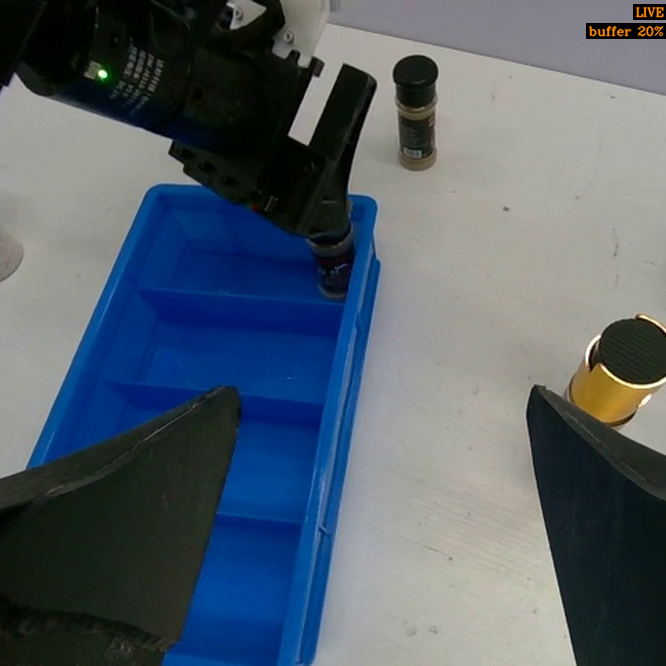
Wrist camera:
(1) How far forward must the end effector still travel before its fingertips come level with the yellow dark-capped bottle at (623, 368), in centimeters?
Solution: Approximately 8.1 centimeters
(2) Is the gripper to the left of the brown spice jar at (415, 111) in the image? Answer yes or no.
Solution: Yes
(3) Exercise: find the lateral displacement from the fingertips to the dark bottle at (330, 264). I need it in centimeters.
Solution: Left by 5.5 centimeters
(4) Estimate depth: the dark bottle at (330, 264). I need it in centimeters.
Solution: Approximately 44.7 centimeters
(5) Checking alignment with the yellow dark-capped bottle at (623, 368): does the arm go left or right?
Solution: Right
